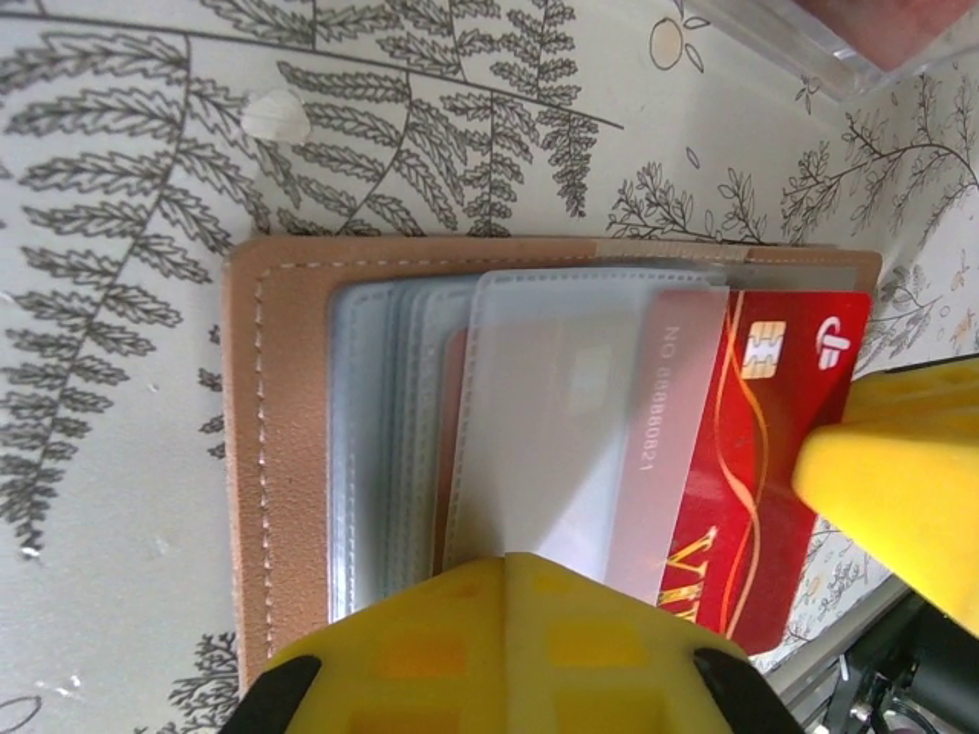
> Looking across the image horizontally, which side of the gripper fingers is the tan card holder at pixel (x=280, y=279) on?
Left.
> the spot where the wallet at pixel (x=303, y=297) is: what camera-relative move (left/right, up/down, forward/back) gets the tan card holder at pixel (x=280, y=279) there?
Right: 0.2 centimetres, then down: 0.2 centimetres, then forward: 0.2 centimetres.
